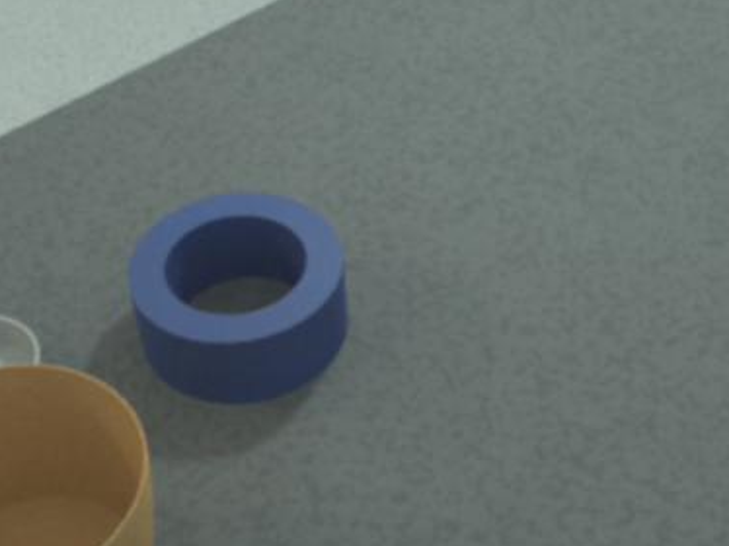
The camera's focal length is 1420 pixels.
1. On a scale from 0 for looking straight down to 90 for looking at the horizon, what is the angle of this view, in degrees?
~46 deg
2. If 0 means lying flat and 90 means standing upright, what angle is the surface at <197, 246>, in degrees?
~90 deg
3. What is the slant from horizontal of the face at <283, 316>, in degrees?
~1 deg
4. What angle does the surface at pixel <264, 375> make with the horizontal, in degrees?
~90 deg
